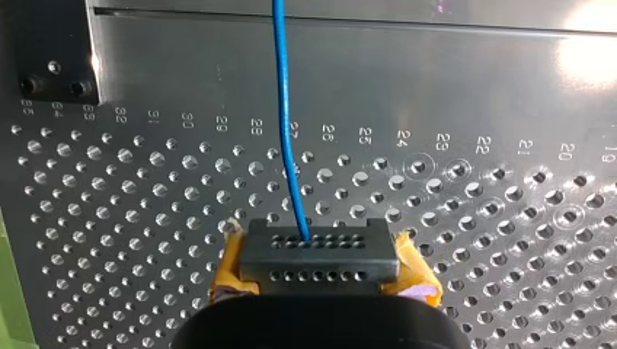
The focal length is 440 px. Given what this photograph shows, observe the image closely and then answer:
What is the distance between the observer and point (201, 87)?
0.781ft

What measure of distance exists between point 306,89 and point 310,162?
1.58 inches

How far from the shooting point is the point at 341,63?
0.221 meters

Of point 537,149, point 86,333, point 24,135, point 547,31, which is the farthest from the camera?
point 86,333

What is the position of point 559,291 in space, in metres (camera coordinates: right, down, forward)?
(0.140, 0.059, 0.248)

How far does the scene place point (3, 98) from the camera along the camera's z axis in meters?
0.260

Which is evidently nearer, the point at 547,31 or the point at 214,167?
the point at 547,31

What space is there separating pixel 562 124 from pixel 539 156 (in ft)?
0.061

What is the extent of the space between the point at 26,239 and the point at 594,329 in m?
0.361

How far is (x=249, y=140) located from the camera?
24.5 cm

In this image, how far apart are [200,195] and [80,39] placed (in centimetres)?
10.5

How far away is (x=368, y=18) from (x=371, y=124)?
0.052 meters

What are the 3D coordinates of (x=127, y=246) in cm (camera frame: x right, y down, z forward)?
(-11.9, 3.9, 28.5)

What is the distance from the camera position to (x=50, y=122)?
0.261 metres

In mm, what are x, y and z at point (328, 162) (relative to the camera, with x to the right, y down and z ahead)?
(10, -14, 242)

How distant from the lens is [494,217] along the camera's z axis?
23.8 cm

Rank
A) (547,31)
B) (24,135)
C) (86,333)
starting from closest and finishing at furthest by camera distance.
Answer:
(547,31) → (24,135) → (86,333)

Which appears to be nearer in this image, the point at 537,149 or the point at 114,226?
the point at 537,149

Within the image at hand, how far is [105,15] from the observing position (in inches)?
9.14

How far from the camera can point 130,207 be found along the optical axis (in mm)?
274

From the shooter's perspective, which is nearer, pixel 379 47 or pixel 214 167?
pixel 379 47

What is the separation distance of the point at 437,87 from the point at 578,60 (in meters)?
0.064

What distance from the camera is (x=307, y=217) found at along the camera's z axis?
257mm
